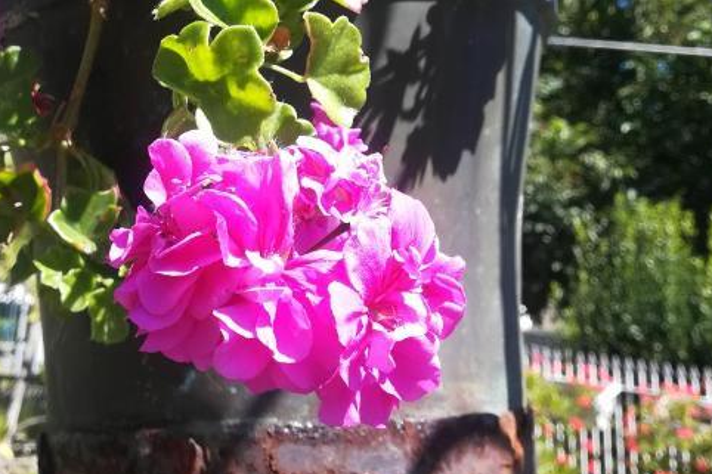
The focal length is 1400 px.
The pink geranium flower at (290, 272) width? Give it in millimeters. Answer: 114 millimeters
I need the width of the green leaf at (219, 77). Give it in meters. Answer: 0.045 meters
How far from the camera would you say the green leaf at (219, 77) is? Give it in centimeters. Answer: 52.0 centimeters
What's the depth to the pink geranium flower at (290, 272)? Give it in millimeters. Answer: 473 millimeters
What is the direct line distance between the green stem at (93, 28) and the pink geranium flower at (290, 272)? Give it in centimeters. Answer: 21.8 centimeters
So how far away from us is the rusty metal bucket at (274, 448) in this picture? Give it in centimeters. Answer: 60.9 centimeters
